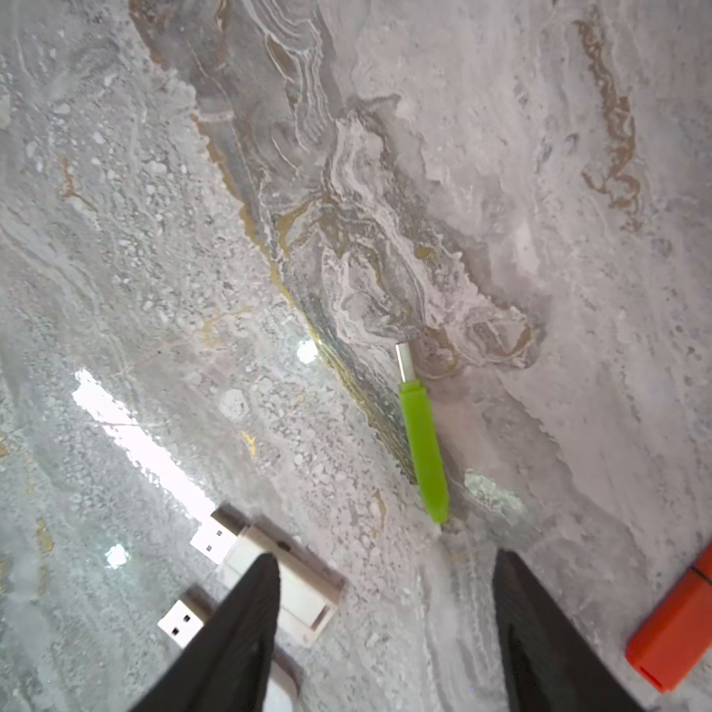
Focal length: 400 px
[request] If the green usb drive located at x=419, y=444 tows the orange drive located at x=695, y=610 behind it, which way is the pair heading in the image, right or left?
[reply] Left.
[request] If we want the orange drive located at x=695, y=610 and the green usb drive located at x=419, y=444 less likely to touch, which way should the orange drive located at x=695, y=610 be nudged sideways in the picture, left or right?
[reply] Right.
